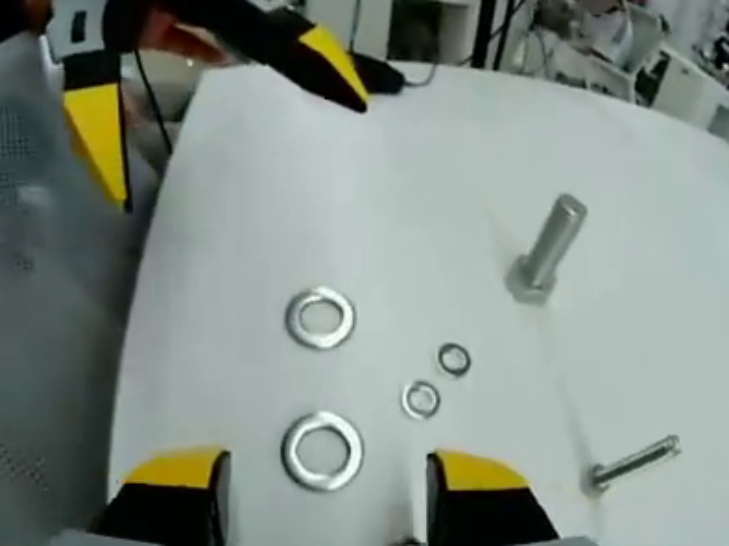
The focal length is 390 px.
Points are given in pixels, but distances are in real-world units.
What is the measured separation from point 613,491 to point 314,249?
8.73 inches

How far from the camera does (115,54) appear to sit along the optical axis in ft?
0.35

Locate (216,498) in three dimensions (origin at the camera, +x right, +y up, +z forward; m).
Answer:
(-0.035, -0.057, 0.080)

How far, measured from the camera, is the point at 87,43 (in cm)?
10.4

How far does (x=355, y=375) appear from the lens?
182 millimetres

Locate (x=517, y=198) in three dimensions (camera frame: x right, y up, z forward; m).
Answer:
(0.123, 0.059, 0.291)

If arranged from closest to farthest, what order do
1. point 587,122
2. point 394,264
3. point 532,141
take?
point 394,264 → point 532,141 → point 587,122

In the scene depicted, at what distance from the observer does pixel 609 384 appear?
0.19m

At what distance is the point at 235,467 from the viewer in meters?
0.15

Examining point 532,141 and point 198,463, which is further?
point 532,141

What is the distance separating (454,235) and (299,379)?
14.0 cm

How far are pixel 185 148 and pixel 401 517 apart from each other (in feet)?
1.02

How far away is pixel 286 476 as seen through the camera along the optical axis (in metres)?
0.15

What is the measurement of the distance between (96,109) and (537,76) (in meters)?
2.17

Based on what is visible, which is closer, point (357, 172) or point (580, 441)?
point (580, 441)

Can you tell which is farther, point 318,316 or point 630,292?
point 630,292

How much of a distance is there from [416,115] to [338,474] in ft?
1.07

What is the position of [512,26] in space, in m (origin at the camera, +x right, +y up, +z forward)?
(0.829, 1.295, 1.674)

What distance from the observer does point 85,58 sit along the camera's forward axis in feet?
0.33

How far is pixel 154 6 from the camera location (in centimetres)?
15.5

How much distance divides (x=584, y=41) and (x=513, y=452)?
2.14 meters

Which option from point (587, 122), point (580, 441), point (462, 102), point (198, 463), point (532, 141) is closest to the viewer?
point (198, 463)

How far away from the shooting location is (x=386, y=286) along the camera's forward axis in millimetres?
219
